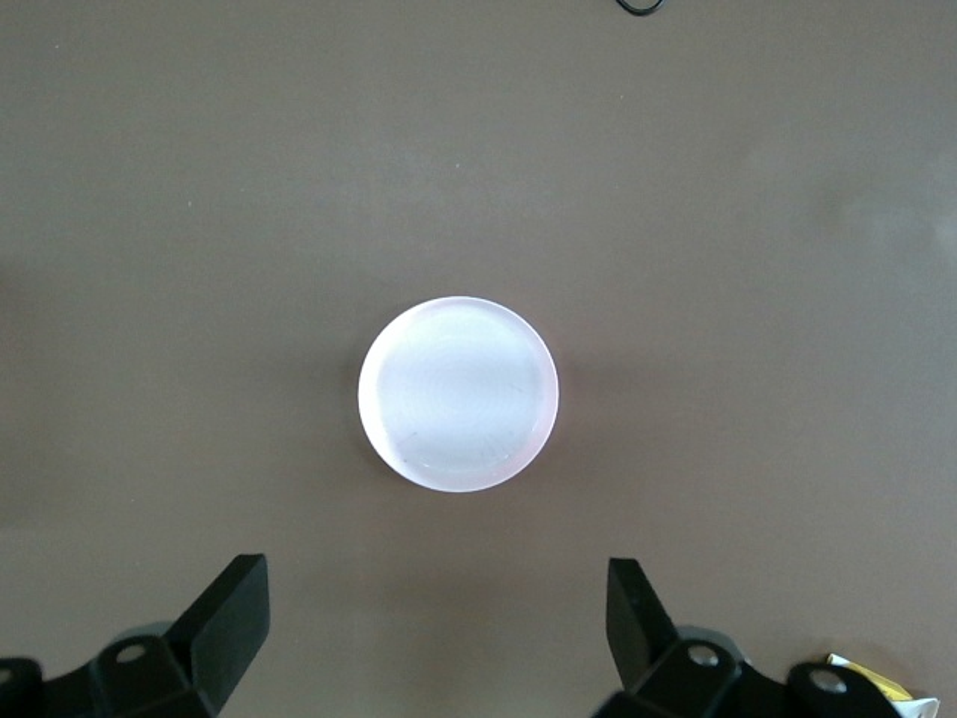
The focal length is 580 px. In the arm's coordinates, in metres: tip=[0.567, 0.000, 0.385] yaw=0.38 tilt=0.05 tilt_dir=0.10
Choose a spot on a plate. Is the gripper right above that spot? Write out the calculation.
Plate: pixel (459, 377)
Where the gripper would land: (446, 371)
Gap right in the picture ≈ 0.013 m
Gap up in the picture ≈ -0.006 m
Picture right, in the arm's axes = (cos(yaw), sin(yaw)) = (cos(0.38), sin(0.38)) = (0.929, 0.371)
Picture up, in the arm's axes = (-sin(yaw), cos(yaw)) = (-0.371, 0.929)
Move = gap right · picture right + gap up · picture up = 0.013 · (0.929, 0.371) + (-0.006) · (-0.371, 0.929) = (0.014, -0.001) m
Goal = tip + move = (0.567, 0.000) + (0.014, -0.001) = (0.581, -0.001) m
Distance to move = √(0.014² + (-0.001)²) = 0.014 m
Lined up (within 0.02 m)? 0.014 < 0.02, so yes
